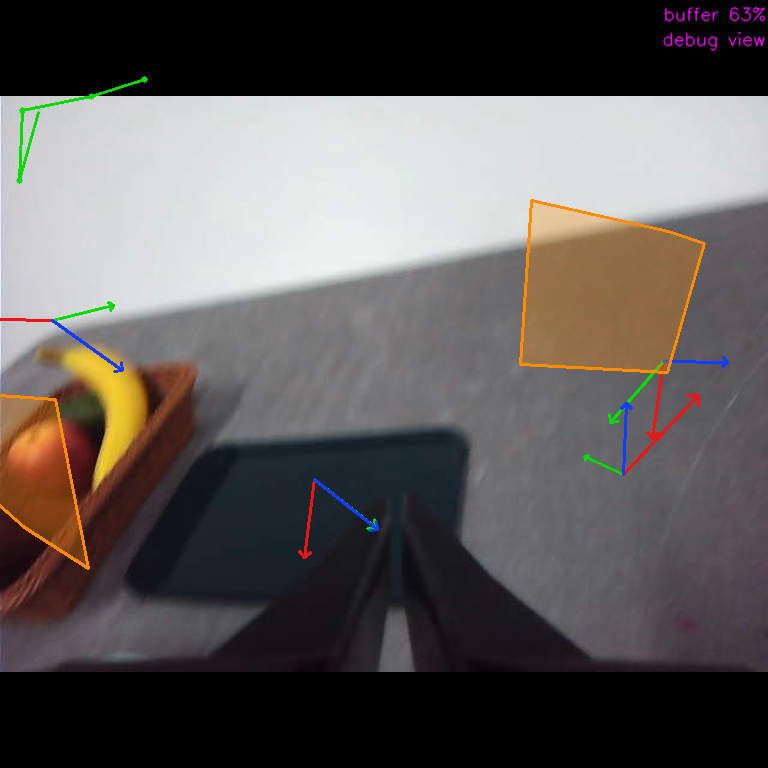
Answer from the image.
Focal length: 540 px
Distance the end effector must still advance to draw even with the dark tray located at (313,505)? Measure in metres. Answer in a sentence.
It's 0.271 m.
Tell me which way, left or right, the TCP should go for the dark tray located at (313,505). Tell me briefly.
left
